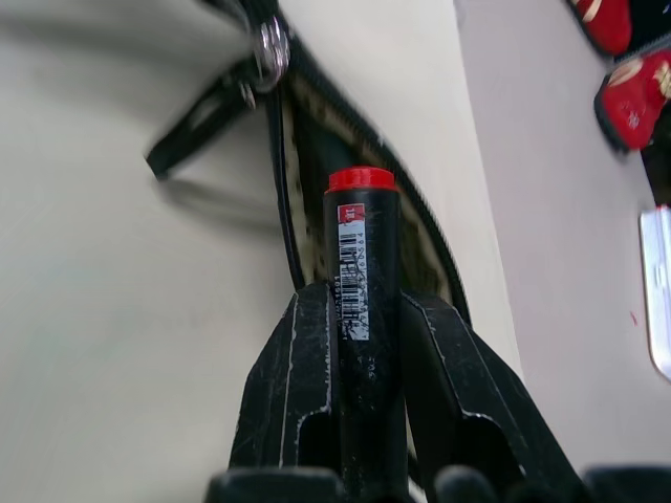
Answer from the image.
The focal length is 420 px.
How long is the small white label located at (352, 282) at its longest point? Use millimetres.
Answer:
My estimate is 30 millimetres.
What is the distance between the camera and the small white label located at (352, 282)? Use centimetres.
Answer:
Around 9.1 centimetres.
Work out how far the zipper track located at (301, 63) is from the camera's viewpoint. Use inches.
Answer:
4.9 inches, roughly.
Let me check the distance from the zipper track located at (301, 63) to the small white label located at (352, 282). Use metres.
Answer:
Close to 0.073 metres.
